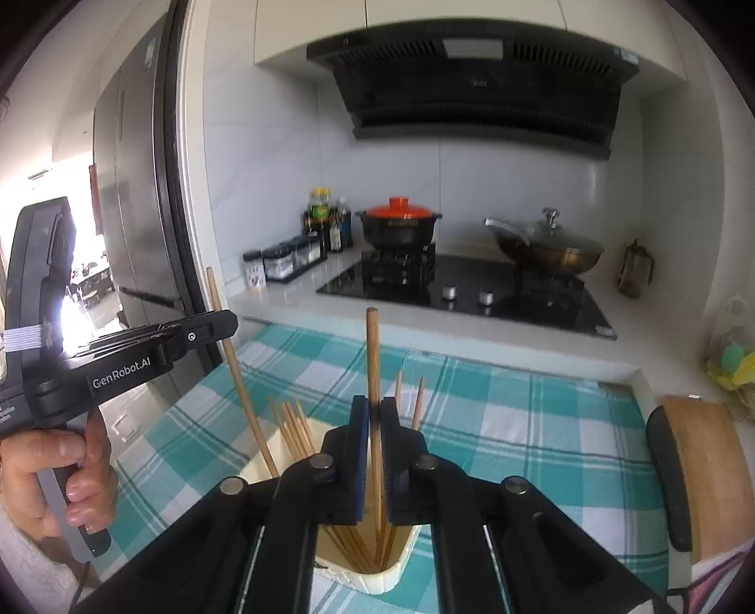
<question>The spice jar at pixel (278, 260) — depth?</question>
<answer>It's 31.1 inches away.</answer>
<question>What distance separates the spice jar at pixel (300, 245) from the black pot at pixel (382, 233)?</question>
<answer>Straight line: 11.1 inches.</answer>
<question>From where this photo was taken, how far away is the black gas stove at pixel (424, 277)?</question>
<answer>It's 30.9 inches away.</answer>
